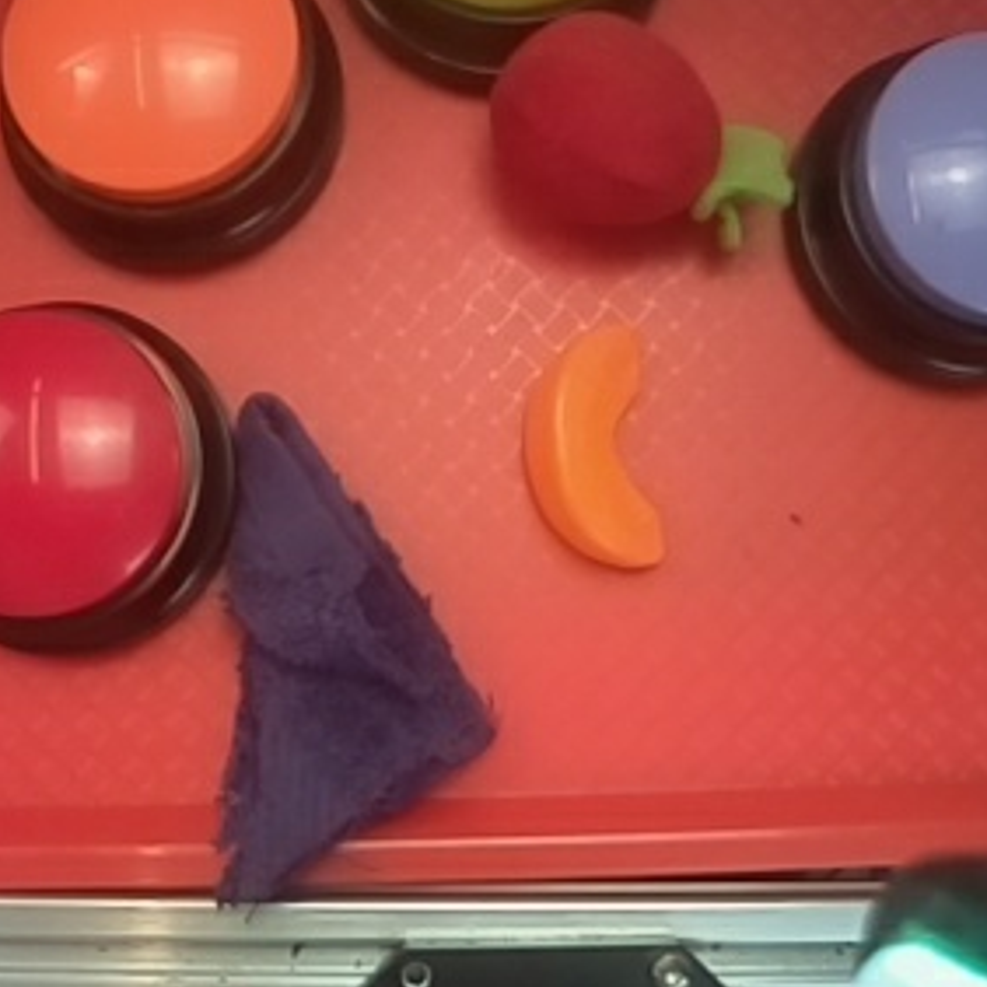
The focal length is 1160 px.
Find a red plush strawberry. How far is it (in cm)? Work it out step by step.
Location: (610, 120)
Endpoints: (568, 222), (698, 75)
Span in pixels = √((698 − 568)² + (222 − 75)²) = 196 px
Real span ≈ 4.3 cm
Depth = focal length × real span ÷ span in pixels = 1160 × 4.3 ÷ 196 = 25.4 cm
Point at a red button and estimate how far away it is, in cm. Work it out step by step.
Location: (40, 463)
Endpoints: (54, 306), (54, 652)
Span in pixels = 652 − 306 = 346 px
Real span ≈ 8.1 cm
Depth = focal length × real span ÷ span in pixels = 1160 × 8.1 ÷ 346 = 27.2 cm
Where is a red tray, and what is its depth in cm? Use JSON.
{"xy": [873, 726], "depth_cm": 28.9}
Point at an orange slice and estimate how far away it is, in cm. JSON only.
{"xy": [593, 453], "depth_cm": 27.4}
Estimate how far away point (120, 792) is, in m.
0.289
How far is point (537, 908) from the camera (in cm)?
27.7
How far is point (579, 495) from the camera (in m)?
0.272
